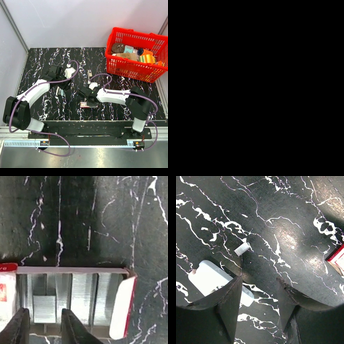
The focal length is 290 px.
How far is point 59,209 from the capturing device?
141 millimetres

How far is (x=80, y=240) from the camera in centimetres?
14.8

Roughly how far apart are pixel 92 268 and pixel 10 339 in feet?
0.219

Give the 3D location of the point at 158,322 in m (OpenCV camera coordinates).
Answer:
(0.043, 0.036, 0.171)

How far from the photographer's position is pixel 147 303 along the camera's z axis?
0.166 metres

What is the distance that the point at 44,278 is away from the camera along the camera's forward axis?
5.81 inches

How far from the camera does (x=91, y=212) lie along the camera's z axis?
0.143 metres

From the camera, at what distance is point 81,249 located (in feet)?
0.490

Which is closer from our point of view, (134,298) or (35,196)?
(35,196)

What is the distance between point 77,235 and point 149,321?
68mm

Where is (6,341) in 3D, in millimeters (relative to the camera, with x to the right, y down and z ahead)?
(-27, 28, 96)

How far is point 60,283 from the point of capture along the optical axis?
0.490 ft

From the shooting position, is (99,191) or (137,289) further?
(137,289)

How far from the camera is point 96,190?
0.457 feet

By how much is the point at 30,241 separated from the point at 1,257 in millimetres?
17

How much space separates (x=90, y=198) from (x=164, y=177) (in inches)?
1.38

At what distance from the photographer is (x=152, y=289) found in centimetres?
16.2

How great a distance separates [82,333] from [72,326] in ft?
0.033

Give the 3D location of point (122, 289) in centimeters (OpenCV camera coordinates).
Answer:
(1.9, 1.5, 14.7)

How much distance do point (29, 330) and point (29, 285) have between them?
0.088 feet
